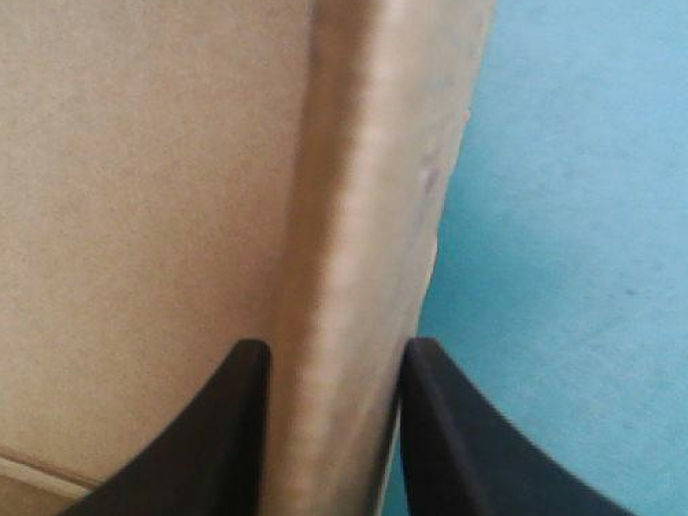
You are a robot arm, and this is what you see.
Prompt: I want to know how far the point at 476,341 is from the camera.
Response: approx. 194 mm

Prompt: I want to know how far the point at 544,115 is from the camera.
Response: approx. 179 mm

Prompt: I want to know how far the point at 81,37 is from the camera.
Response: approx. 182 mm

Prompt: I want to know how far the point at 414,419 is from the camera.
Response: approx. 108 mm

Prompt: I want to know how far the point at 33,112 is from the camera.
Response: approx. 188 mm

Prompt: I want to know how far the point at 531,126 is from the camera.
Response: approx. 180 mm

